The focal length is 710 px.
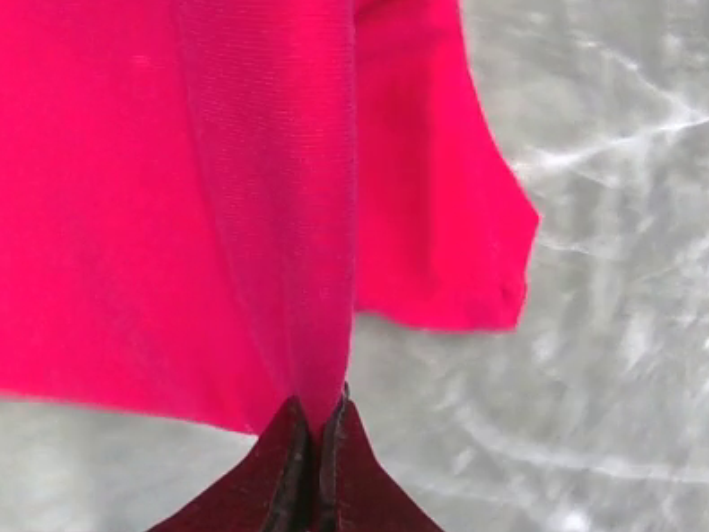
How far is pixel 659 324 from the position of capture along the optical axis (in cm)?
25.3

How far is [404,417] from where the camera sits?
24.9cm

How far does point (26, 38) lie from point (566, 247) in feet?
0.58

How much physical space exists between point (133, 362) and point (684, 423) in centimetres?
20.3

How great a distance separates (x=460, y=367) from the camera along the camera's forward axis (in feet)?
0.81

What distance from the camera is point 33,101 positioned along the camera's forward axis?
0.20 metres

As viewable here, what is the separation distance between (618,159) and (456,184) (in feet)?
0.19

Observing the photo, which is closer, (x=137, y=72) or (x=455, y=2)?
(x=137, y=72)

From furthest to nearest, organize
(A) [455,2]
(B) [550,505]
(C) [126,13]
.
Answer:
(B) [550,505]
(A) [455,2]
(C) [126,13]

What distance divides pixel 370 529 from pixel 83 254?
153 mm

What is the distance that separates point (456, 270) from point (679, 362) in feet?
0.32

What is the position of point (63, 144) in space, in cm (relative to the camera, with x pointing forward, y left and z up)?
(19.9, 8.1, 3.4)

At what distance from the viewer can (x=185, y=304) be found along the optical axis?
0.20 m

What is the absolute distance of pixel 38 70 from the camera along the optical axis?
0.640ft

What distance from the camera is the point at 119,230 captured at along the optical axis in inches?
7.95

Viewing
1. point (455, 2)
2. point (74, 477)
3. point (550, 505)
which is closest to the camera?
point (455, 2)

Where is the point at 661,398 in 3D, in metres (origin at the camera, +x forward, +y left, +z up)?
(0.261, -0.115, -0.049)

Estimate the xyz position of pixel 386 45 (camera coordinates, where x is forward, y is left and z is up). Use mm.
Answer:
(208, -9, 62)

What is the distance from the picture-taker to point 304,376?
151 millimetres

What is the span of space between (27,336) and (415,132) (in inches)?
5.26

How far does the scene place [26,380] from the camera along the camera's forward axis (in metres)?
0.22

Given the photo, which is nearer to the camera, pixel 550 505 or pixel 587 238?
pixel 587 238
